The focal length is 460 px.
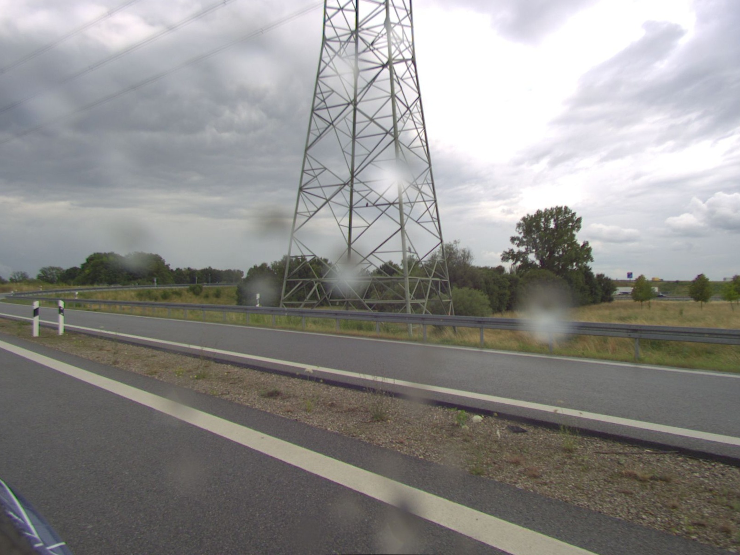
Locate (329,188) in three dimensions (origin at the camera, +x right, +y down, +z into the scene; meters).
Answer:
(-2.83, -6.07, 32.42)

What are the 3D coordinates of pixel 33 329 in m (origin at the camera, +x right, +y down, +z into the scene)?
(-12.71, 1.91, 17.85)

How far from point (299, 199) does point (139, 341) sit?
21813 mm

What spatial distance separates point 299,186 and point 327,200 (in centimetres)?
403

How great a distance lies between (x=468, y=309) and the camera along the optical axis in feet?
174

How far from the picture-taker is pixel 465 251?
200 feet

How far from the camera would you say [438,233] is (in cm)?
3648

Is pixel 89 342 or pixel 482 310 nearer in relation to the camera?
pixel 89 342

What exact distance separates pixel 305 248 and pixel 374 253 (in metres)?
5.49

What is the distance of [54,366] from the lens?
8658mm

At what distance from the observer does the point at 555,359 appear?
1030 cm

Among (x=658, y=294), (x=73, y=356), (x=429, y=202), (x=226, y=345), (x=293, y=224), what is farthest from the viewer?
(x=658, y=294)

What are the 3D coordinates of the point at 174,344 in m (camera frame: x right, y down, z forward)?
(-5.10, 1.70, 12.23)

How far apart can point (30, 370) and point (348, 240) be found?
3313cm

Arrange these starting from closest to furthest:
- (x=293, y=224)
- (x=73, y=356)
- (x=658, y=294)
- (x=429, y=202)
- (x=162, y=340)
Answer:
(x=73, y=356), (x=162, y=340), (x=293, y=224), (x=429, y=202), (x=658, y=294)

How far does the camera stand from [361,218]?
132 ft

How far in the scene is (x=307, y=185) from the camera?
33347mm

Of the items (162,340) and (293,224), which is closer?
(162,340)

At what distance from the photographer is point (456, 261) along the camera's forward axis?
60941 mm

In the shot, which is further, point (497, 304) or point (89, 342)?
point (497, 304)

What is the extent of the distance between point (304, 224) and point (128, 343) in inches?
832

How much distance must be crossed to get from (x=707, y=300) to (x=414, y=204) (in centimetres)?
6483

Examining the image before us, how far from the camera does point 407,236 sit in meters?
30.0
